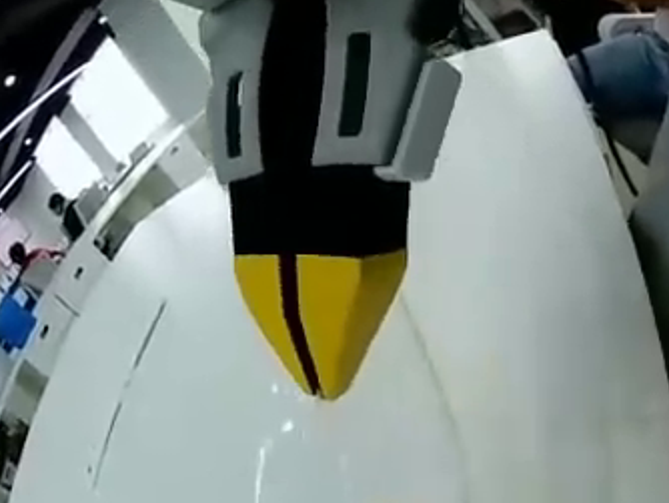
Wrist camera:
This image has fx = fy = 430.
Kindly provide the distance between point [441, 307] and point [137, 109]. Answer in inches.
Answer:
Around 202.2 in.
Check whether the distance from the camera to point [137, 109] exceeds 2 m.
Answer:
Yes
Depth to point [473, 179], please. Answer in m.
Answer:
The camera is 0.360 m from point [473, 179].
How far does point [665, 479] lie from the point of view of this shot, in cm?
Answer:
Somewhere near 11.7 cm.
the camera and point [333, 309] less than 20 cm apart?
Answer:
Yes
